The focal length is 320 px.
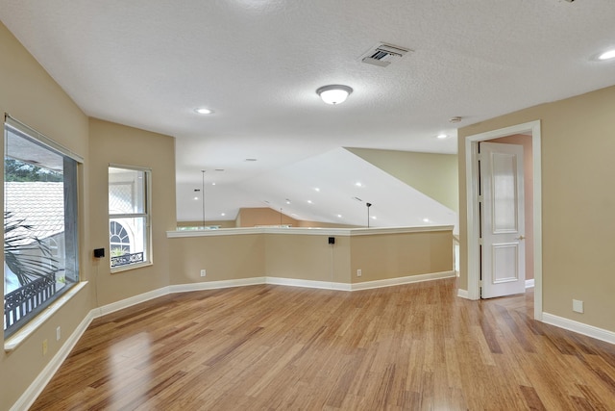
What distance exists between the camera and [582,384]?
241cm

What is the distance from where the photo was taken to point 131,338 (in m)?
3.36

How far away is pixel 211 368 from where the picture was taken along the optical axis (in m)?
2.74

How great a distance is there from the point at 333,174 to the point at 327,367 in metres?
5.47

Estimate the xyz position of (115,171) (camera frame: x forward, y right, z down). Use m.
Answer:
(4.35, -2.58, -0.45)

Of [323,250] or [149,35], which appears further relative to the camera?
[323,250]

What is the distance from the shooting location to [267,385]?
2.47 meters

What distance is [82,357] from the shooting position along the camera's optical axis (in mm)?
2941

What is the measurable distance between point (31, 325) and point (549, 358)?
4184 mm

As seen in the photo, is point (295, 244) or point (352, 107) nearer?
point (352, 107)

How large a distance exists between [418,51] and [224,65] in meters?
1.47

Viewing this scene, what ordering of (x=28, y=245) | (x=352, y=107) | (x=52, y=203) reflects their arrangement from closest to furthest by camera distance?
(x=28, y=245) → (x=52, y=203) → (x=352, y=107)

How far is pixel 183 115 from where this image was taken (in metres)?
3.87

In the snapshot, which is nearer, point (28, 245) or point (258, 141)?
point (28, 245)

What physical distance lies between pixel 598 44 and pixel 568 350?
257 cm

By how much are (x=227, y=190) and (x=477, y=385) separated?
12.2 m

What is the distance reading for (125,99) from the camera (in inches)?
130

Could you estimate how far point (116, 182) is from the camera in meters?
4.36

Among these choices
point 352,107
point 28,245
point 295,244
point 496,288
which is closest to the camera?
point 28,245

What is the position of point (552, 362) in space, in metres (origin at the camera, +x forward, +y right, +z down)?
(2.76, 2.09, 1.34)

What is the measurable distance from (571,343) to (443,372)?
153 cm

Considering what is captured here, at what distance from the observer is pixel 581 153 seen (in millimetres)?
3344

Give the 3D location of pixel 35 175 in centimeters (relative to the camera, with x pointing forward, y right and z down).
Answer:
(260, -219, -24)
